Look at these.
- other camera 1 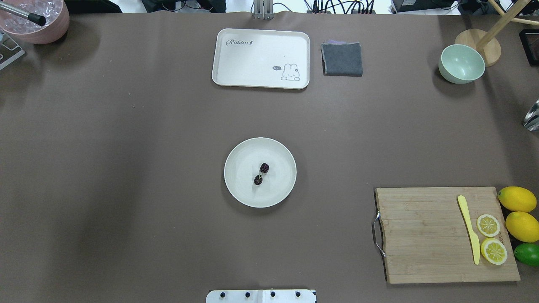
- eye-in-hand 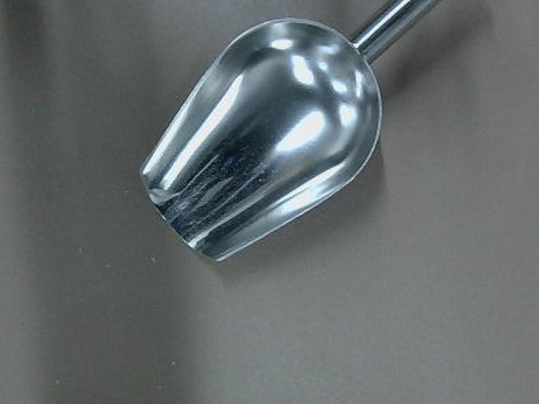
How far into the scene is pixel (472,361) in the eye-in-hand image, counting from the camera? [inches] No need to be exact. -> 14 in
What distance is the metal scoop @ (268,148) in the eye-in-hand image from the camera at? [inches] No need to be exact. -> 14 in
